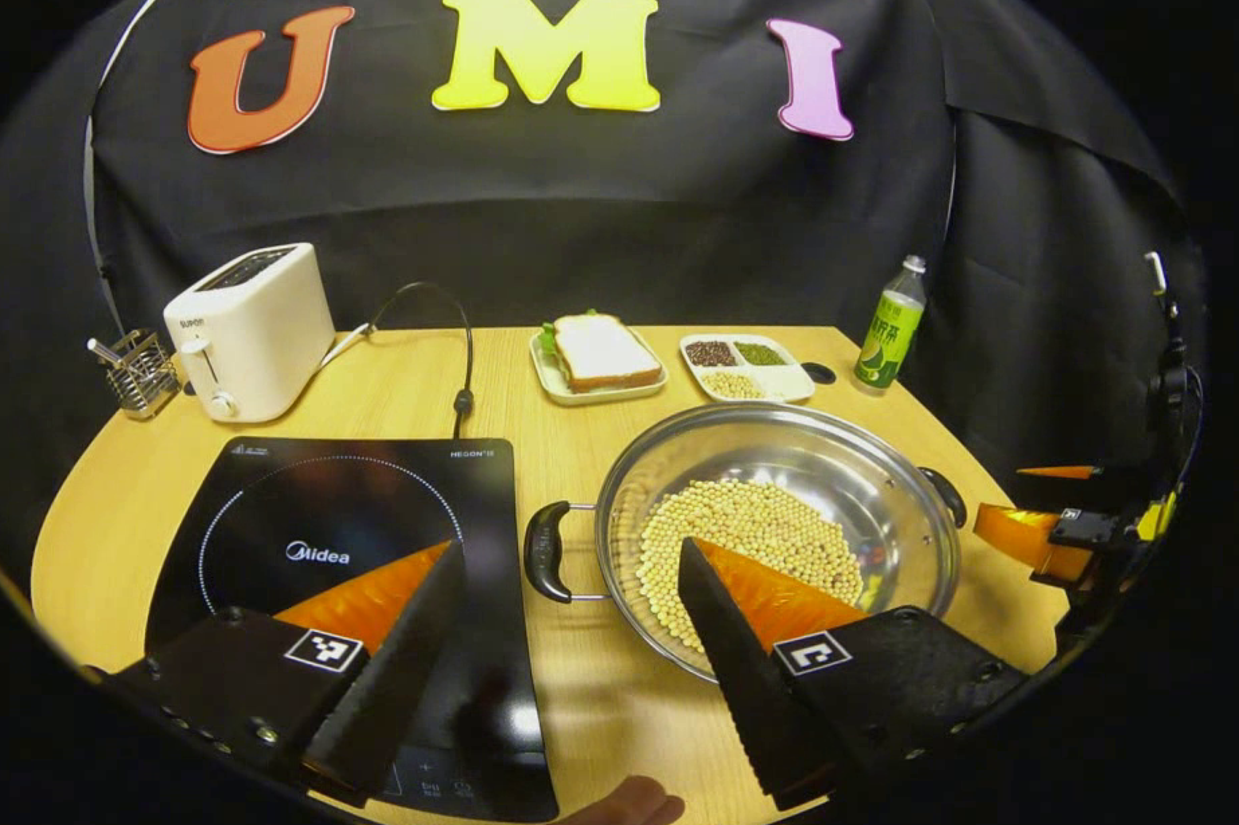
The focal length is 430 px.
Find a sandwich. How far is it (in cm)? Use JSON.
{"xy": [600, 350], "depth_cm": 49.3}
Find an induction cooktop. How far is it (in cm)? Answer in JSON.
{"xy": [321, 510], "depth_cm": 23.9}
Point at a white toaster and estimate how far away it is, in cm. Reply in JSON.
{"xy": [251, 327], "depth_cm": 32.4}
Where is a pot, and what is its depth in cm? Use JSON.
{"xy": [897, 510], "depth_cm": 26.5}
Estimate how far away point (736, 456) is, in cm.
33.5
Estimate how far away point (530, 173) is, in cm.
57.9
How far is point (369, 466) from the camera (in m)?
0.285
